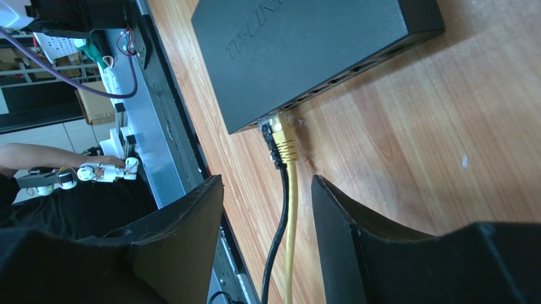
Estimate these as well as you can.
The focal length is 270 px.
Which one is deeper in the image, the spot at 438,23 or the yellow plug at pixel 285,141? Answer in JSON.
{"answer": "yellow plug at pixel 285,141"}

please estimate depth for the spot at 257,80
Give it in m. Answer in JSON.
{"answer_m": 0.166}

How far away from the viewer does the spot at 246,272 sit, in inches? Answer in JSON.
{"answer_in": 14.4}

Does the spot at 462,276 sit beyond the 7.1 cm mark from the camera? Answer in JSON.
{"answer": false}

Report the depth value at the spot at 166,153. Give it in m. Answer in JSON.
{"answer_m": 0.536}

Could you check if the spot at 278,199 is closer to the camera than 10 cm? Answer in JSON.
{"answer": false}

